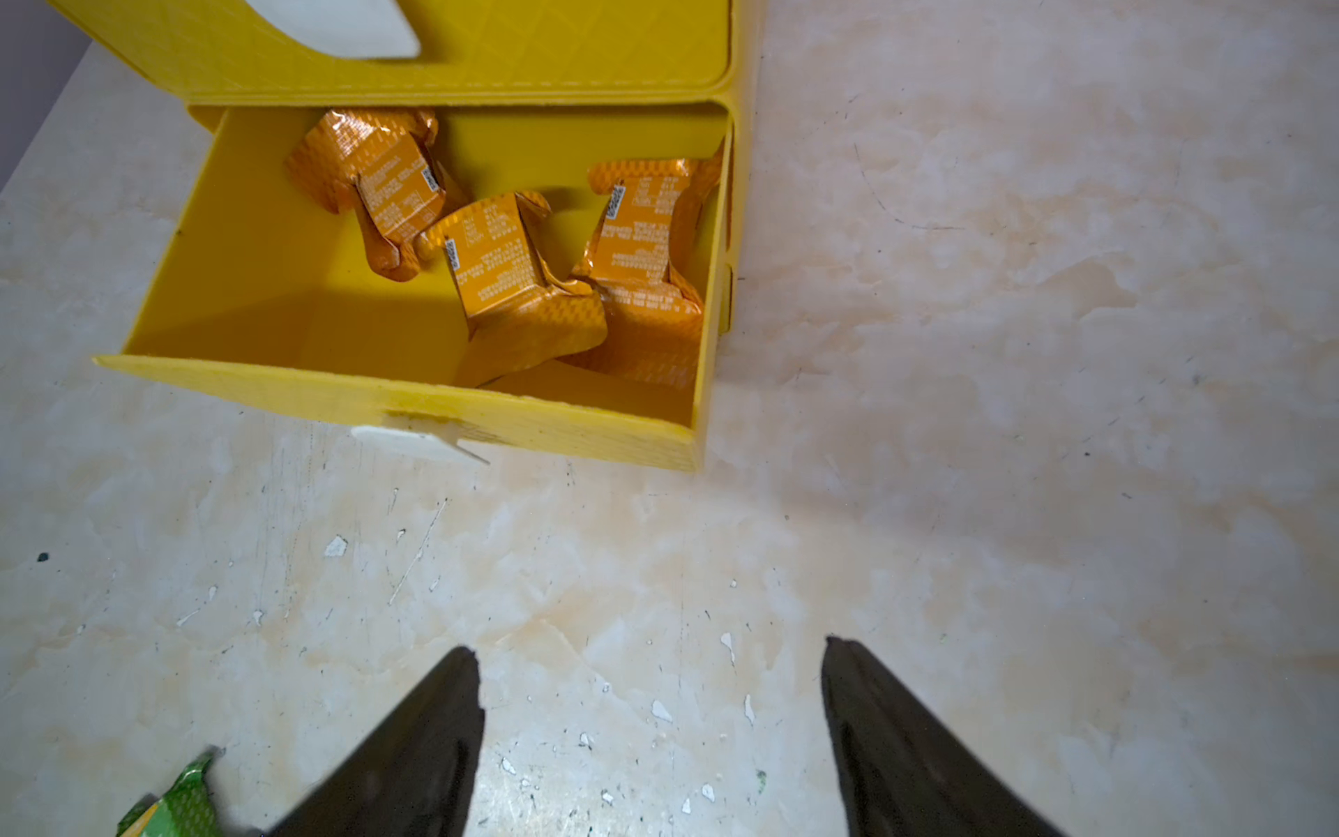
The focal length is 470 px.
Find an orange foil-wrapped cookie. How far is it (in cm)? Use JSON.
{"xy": [634, 263], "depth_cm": 17.7}
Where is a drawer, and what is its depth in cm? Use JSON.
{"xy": [272, 323], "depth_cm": 19.2}
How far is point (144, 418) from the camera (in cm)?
31.6
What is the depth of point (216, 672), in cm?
26.1
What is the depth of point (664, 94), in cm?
12.5
